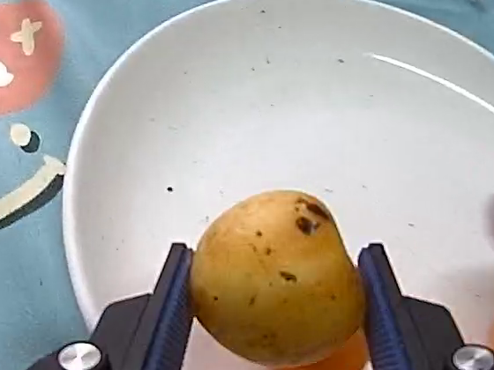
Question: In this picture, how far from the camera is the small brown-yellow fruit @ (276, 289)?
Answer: 9.9 cm

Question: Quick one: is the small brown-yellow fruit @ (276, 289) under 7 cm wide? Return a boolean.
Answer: true

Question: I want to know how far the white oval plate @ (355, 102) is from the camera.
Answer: 27.8 cm

